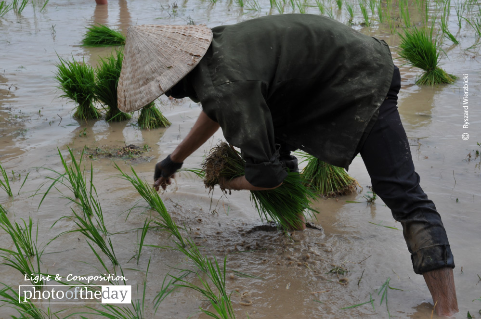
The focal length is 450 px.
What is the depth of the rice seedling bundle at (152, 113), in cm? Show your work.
Opposite edges: (137, 123), (170, 123)
Physical span ≈ 31.6 cm
Apparent span = 170 - 137 = 33 px
Distance = focal length · physical span / apparent span = 450 · 31.6 / 33 = 430.9 cm
